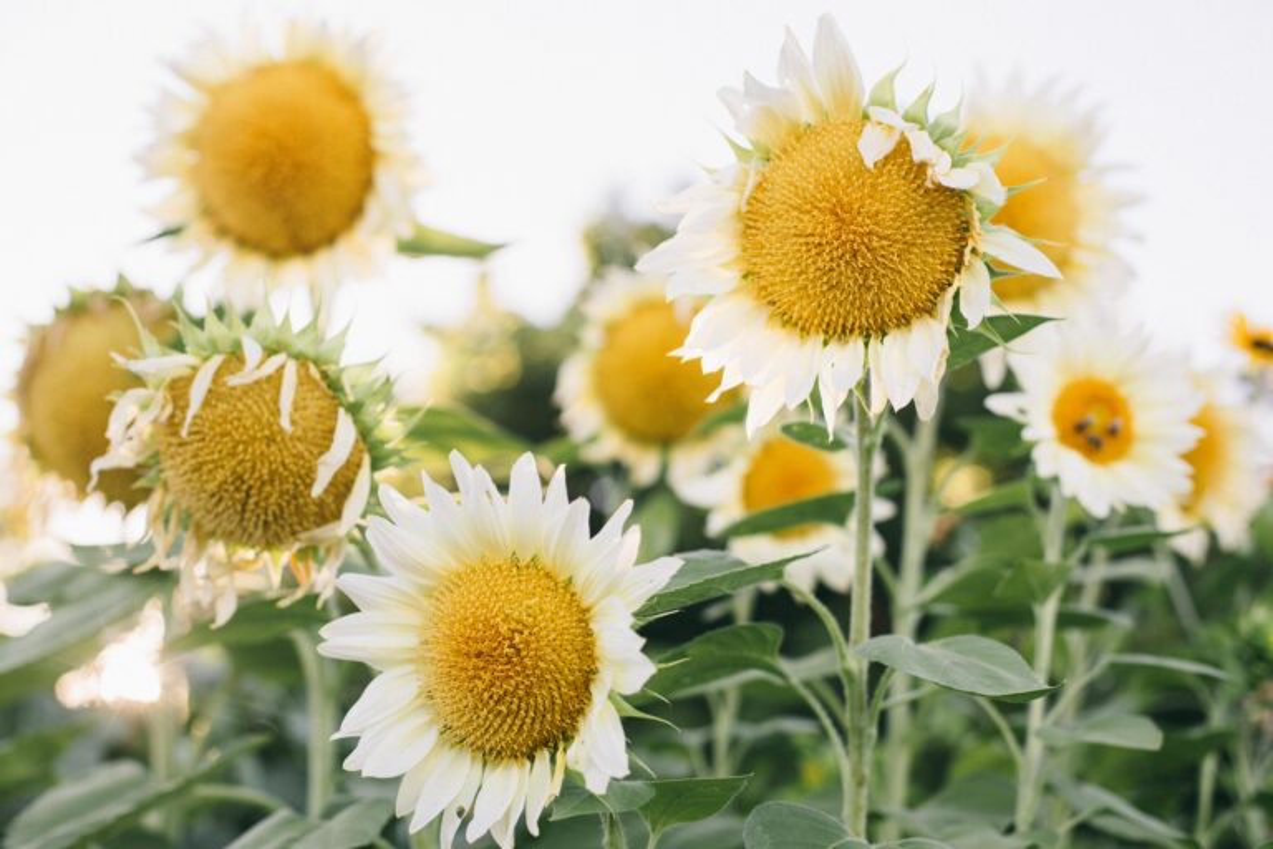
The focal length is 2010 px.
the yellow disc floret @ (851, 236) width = 9.0 centimeters
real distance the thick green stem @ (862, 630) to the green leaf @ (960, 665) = 6.1 centimeters
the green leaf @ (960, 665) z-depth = 78.0 centimeters
